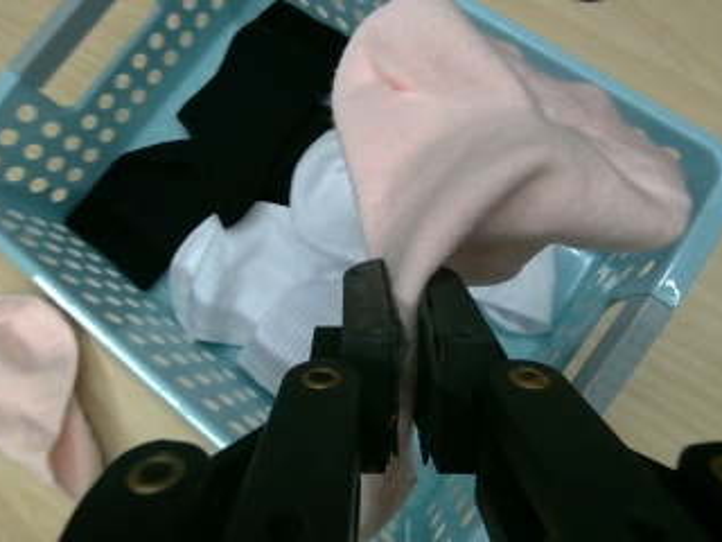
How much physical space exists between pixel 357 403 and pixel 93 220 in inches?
11.06

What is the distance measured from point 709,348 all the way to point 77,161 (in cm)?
35.9

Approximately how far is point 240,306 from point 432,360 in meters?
0.21

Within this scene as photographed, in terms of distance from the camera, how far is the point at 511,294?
24.5 cm

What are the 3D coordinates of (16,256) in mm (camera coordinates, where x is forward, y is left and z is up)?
(213, 152, 6)

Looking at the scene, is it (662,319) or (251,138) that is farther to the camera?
(251,138)

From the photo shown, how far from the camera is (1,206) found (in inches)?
9.63

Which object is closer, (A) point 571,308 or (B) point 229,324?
(A) point 571,308

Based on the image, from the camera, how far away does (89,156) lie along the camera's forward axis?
0.28 m

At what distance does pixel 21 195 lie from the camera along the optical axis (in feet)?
0.86

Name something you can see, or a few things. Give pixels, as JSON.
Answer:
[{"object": "pink sock", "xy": [486, 159]}]

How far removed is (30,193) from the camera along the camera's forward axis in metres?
0.27

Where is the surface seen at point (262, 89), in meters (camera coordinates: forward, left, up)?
(0.284, 0.057, 0.106)

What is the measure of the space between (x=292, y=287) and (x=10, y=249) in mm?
130

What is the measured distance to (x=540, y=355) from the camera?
247 mm

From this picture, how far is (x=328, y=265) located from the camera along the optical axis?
268mm

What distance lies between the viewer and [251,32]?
11.64 inches
